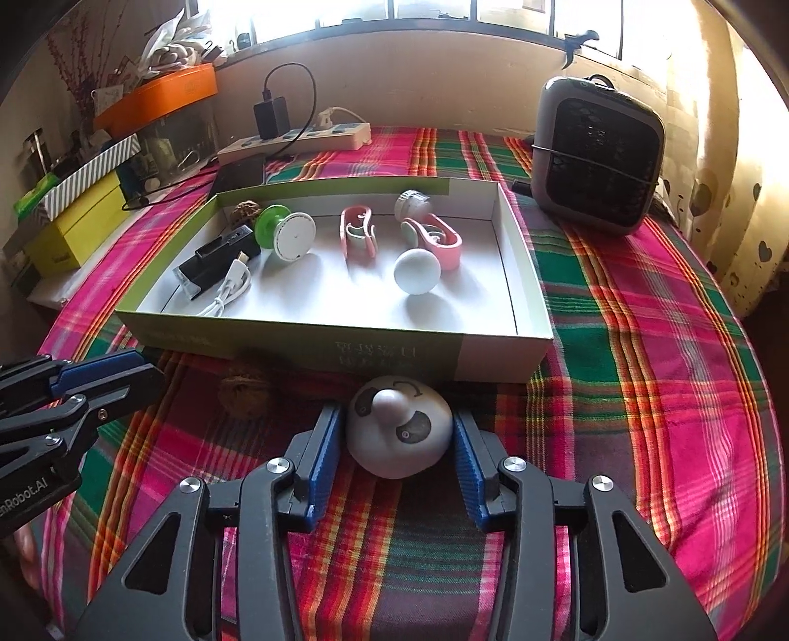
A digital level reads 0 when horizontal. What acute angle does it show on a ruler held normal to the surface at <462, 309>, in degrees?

88 degrees

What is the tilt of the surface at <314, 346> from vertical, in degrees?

1 degree

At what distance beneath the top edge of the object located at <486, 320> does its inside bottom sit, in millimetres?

35 mm

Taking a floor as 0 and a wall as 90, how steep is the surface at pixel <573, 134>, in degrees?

84 degrees

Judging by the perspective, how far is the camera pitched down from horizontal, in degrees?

49 degrees

